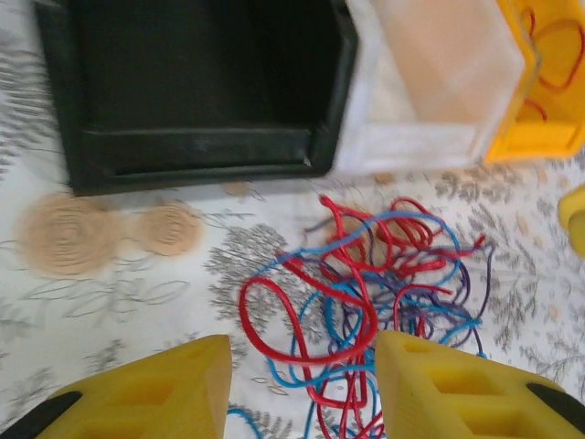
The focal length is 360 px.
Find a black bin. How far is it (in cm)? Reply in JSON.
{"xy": [177, 91], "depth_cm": 19.8}
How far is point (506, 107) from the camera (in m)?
0.22
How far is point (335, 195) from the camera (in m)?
0.22
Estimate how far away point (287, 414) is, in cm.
16.7
